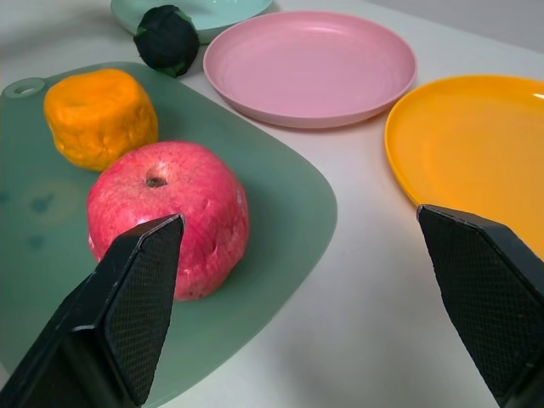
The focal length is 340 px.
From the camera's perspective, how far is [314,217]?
8.69 inches

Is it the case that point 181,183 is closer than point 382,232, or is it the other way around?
point 181,183

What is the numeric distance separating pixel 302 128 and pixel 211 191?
15.4 cm

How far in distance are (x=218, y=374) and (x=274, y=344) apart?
31 millimetres

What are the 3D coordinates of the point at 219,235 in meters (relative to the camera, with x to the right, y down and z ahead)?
(-0.021, 0.015, 0.150)

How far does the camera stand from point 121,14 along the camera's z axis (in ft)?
1.310

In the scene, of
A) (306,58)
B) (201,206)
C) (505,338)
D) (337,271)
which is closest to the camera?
(505,338)

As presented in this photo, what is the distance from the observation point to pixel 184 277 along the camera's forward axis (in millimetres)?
148

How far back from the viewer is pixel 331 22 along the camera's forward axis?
370 mm

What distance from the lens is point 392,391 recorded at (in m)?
0.154

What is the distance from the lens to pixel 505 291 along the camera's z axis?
65mm

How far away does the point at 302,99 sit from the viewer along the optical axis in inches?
11.90

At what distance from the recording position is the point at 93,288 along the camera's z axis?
0.062 metres

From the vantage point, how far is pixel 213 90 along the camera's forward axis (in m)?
0.324

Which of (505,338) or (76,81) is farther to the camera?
(76,81)

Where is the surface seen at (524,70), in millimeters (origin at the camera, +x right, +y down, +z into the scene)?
(257, -132, 331)

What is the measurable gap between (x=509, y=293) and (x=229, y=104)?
0.871 ft

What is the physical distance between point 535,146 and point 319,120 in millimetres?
167

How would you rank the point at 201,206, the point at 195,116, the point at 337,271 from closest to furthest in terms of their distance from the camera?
the point at 201,206 → the point at 337,271 → the point at 195,116

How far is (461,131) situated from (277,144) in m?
0.148

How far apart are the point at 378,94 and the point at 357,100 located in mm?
21

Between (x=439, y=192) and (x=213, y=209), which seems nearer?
(x=213, y=209)

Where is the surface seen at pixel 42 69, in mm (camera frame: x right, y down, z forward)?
(-240, -143, 353)
